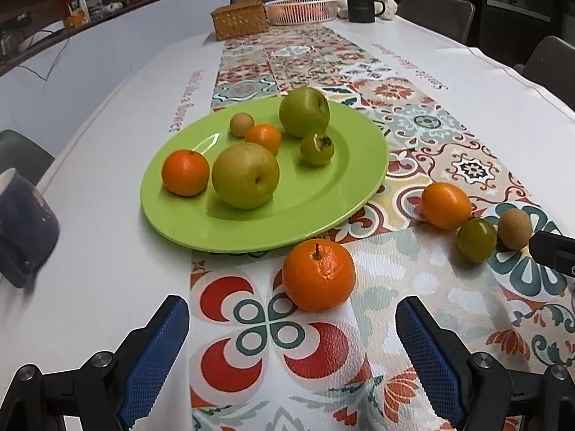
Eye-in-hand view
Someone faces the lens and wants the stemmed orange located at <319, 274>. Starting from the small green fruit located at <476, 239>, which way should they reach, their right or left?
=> Right.
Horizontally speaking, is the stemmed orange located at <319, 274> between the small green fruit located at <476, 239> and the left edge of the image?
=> Yes.
